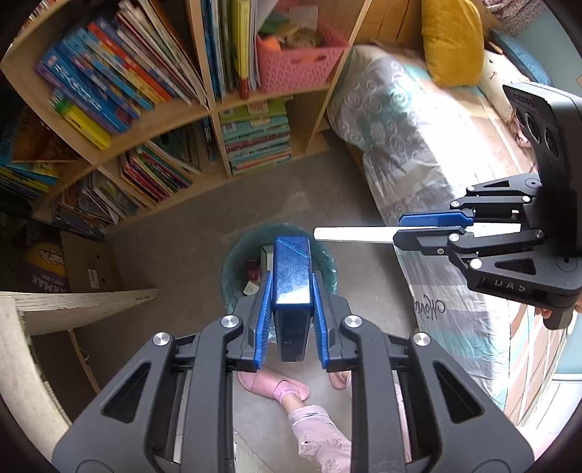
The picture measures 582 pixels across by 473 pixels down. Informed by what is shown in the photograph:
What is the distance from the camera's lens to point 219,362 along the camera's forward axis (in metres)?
0.06

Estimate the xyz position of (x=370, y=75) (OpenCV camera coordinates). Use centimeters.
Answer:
(19.7, -38.3, 44.3)

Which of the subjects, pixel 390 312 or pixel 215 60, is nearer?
pixel 215 60

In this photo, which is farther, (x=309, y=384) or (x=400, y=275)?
(x=400, y=275)

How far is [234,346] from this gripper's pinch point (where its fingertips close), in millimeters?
65

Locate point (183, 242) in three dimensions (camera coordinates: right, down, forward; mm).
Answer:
(-361, 50, 685)

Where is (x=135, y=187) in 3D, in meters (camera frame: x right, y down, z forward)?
(-0.443, -0.115, 0.519)

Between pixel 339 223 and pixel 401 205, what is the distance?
27.2cm

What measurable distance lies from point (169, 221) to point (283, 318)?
72.6 cm

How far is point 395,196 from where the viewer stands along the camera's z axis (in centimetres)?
55.9

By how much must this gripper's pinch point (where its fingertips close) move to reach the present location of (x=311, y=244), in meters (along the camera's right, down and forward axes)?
(0.045, 0.003, 0.365)

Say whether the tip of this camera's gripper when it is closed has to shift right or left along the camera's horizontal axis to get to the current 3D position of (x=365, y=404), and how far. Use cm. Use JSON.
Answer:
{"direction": "right", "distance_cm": 1.9}

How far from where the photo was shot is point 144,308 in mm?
609

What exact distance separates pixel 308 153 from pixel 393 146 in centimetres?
38.7

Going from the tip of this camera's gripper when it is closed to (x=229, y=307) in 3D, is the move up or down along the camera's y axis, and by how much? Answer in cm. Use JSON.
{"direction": "down", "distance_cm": 12.5}

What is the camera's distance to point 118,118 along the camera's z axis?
0.31 meters

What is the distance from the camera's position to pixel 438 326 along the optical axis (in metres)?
0.52

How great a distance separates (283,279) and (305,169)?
2.458 ft

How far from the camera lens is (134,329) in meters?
0.58

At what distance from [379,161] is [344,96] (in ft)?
0.69

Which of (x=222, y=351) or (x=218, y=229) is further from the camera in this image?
(x=218, y=229)

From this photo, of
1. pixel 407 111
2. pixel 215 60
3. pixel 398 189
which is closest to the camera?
pixel 215 60

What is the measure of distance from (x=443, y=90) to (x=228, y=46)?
0.56m

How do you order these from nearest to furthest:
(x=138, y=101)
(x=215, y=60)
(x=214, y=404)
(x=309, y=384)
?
(x=214, y=404)
(x=215, y=60)
(x=138, y=101)
(x=309, y=384)

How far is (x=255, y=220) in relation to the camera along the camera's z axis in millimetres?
742

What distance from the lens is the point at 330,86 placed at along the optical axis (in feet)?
1.53

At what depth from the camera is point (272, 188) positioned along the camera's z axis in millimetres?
777
